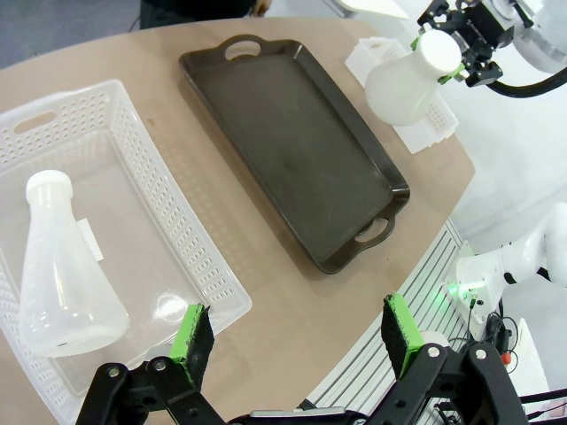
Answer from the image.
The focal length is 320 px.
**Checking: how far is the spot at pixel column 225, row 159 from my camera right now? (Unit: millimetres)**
424 millimetres from the camera.

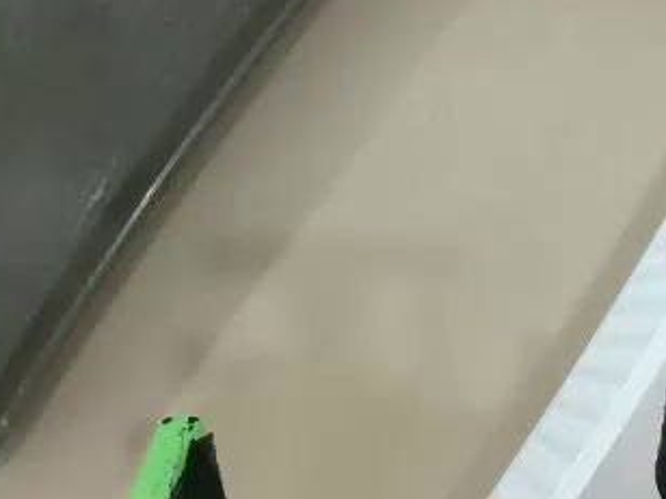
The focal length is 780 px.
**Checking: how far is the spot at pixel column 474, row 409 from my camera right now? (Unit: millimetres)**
249 millimetres from the camera.

